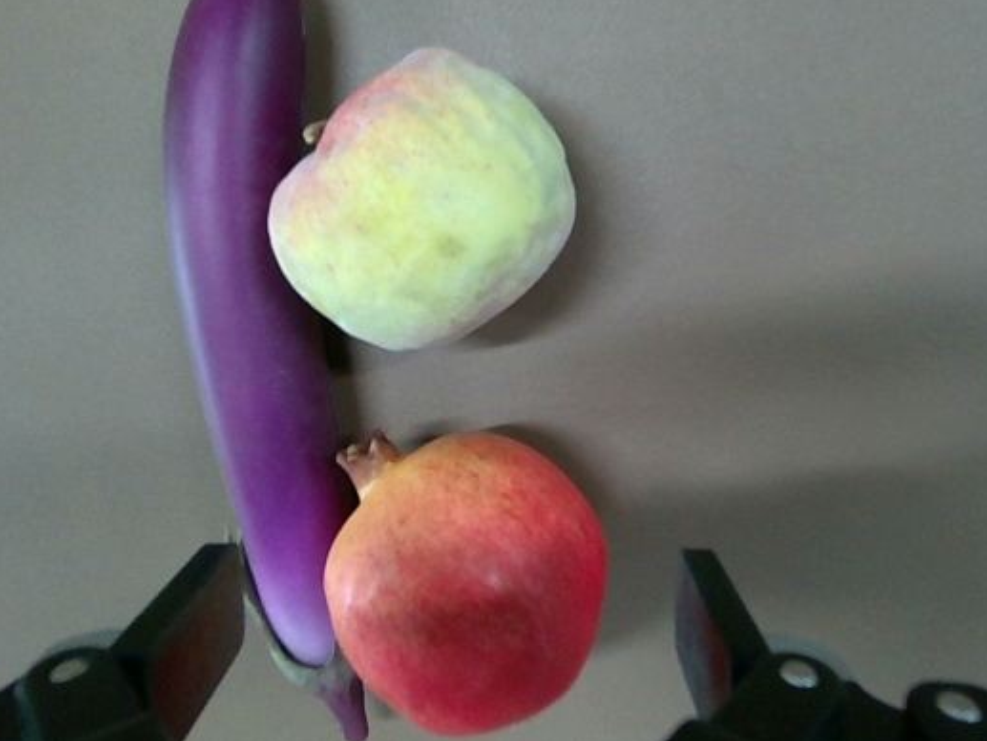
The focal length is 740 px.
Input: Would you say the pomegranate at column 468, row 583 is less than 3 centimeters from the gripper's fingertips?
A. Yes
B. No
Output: A
